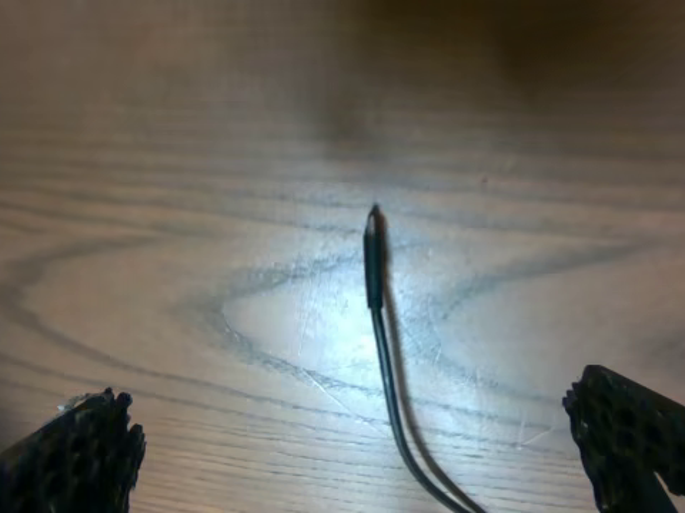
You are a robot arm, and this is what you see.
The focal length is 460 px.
How far are pixel (340,356) and pixel (150,151) from each other? Use inches.
Answer:
4.7 in
What distance separates pixel (296,83) from the camera? Use inches.
Answer:
6.9 in
Which is closer to where the photo was taken from, pixel (588,30) or pixel (684,452)?
Answer:
pixel (684,452)
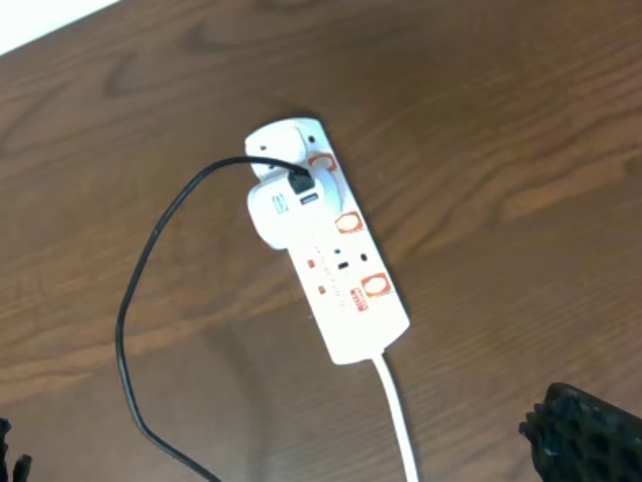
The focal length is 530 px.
How far are pixel (2,211) and pixel (347,468) from each other? Use inches.
Answer:
15.4 in
What distance separates pixel (512,464) from the camera? Use inches.
Answer:
15.8 in
Which is closer to where the photo was taken from, pixel (347,468) or pixel (2,211)?
Answer:
pixel (347,468)
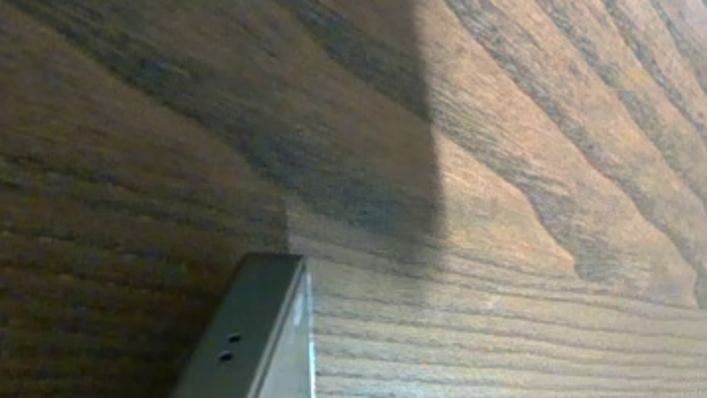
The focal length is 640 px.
How far are pixel (493,209) and pixel (585,69) from each other? Use inches.
Answer:
1.3 in
What distance separates pixel (4,302) from the camera? Use inches.
Answer:
2.8 in
Which is closer to where the photo was taken from, pixel (493,209) or pixel (286,393)?
Answer:
pixel (286,393)
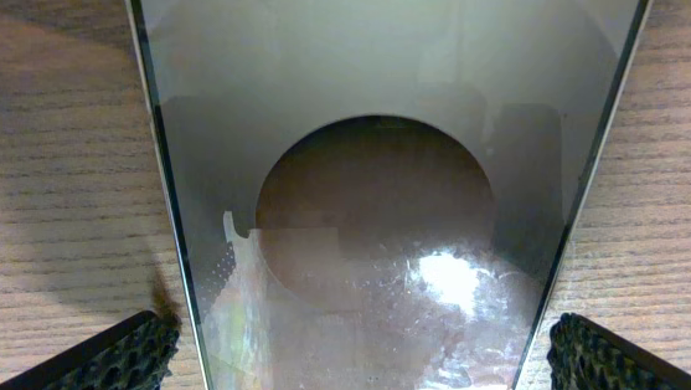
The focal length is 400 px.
How far are pixel (339,172) and pixel (70,297) from each other? Use inches.
Answer:
2.8 in
What distance separates pixel (431,262) from the camera? Use inches.
Answer:
3.5 in
Which is closer to where the photo was taken from, pixel (648,306) or pixel (11,164)?
Answer:
pixel (11,164)
